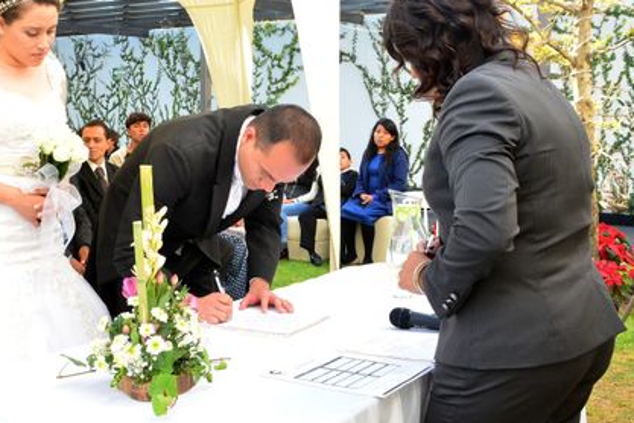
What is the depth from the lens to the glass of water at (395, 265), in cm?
272.5
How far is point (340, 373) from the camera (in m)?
2.164
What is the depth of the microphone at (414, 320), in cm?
264.8
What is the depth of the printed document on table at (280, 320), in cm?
264.5
